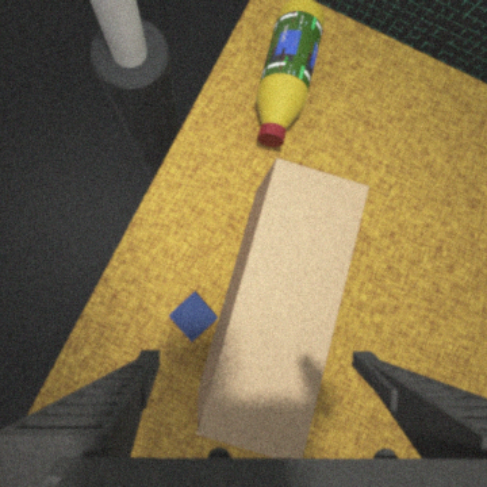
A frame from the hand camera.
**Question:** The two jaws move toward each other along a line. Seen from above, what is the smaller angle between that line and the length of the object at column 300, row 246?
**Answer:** approx. 74 degrees

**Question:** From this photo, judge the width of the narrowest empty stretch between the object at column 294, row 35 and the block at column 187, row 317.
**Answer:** approx. 7.2 inches

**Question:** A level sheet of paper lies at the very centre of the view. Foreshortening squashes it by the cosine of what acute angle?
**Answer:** approx. 10 degrees

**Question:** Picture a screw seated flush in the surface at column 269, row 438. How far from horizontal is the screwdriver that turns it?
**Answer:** approx. 90 degrees

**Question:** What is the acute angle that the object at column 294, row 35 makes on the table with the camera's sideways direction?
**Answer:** approx. 76 degrees

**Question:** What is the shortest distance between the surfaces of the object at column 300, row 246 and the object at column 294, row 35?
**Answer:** approx. 2.0 inches

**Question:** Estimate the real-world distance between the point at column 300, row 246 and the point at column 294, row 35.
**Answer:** approx. 9.3 inches

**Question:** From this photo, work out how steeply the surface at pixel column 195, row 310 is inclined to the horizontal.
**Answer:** approx. 0 degrees

